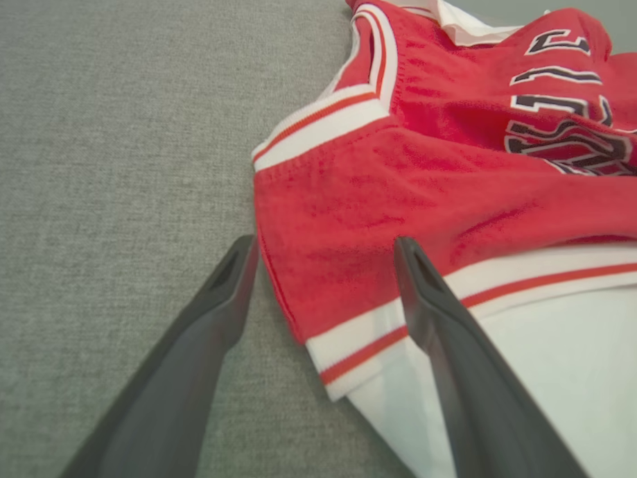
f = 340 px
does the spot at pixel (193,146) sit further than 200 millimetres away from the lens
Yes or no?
no
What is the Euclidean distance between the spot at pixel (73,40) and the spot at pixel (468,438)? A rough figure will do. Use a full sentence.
The straight-line distance between the spot at pixel (73,40) and the spot at pixel (468,438) is 237 millimetres.
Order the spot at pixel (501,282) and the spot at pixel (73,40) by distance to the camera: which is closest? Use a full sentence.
Checking the spot at pixel (501,282) against the spot at pixel (73,40), the one with less depth is the spot at pixel (501,282).
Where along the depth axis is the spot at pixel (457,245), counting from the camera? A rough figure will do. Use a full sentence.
Judging by eye, the spot at pixel (457,245) is 124 millimetres from the camera.
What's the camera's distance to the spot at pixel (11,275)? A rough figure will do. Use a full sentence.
The range from the camera to the spot at pixel (11,275) is 101 millimetres.
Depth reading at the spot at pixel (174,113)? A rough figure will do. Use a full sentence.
The estimated depth of the spot at pixel (174,113) from the camera is 151 millimetres.
